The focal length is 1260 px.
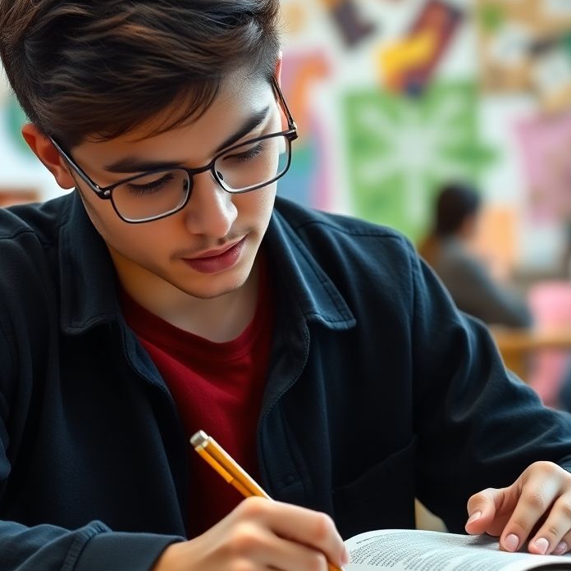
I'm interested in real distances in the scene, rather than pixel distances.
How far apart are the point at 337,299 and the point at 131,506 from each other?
1.10 ft

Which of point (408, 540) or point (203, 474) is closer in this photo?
point (408, 540)

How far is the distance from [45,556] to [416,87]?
5.96 meters

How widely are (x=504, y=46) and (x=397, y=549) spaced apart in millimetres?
5958

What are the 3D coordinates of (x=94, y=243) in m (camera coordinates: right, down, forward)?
(-0.21, -0.05, 1.36)

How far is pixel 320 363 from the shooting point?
140cm

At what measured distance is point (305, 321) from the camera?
1.38m

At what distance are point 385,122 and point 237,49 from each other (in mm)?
5569

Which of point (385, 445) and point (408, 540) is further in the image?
point (385, 445)

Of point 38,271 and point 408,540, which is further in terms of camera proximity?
point 38,271

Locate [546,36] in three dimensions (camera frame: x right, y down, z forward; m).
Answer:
(1.39, -1.32, 6.79)

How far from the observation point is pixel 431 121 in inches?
264

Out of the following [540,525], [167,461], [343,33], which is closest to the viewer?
[540,525]

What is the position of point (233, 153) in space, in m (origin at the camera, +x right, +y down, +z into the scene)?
(-0.05, -0.12, 1.19)

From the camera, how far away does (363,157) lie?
6.65 m

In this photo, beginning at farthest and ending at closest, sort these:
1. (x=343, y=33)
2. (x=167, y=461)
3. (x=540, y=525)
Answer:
(x=343, y=33), (x=167, y=461), (x=540, y=525)

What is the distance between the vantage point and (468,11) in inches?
265

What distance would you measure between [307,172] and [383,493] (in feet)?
17.2

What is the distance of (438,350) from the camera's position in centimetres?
146

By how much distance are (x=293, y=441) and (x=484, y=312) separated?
13.7 feet

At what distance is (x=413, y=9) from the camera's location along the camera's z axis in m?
6.73

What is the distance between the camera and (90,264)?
4.36 ft

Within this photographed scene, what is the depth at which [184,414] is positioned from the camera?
1.33m
